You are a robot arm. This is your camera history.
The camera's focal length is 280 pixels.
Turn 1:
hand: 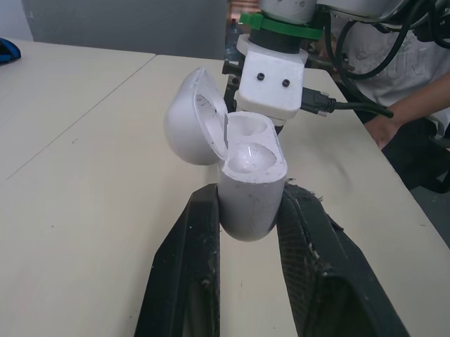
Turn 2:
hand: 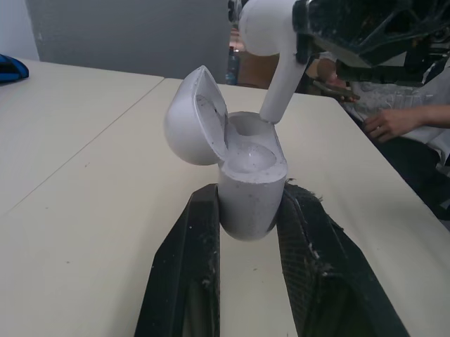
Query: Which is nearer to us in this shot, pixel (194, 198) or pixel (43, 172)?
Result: pixel (194, 198)
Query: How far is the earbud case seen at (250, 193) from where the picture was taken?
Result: ~0.075 m
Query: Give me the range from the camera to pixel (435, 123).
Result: ~0.793 m
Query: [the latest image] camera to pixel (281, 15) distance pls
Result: ~0.066 m
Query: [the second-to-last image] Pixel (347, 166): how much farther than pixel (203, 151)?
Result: ~0.242 m
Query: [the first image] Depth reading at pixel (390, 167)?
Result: ~0.324 m
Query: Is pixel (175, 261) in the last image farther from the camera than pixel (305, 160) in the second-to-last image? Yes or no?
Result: no
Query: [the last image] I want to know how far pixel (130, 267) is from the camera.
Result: ~0.204 m
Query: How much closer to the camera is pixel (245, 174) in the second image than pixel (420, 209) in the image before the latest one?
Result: 0.193 m
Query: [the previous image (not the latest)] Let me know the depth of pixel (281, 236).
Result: ~0.084 m
